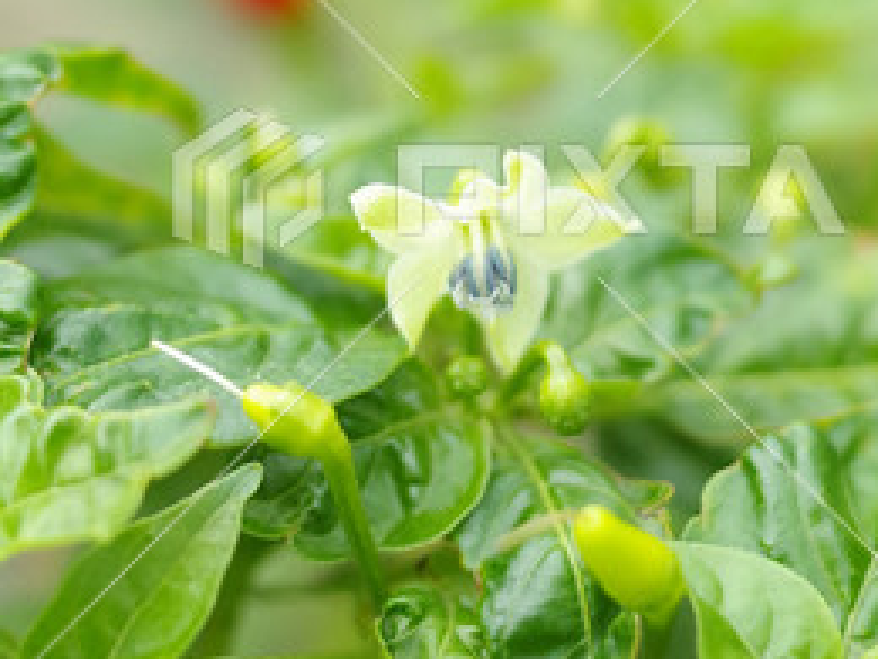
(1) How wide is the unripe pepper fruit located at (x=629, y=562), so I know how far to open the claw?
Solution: 0.006m
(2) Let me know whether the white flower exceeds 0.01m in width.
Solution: yes
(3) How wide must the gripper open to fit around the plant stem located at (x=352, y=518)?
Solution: 0.002m
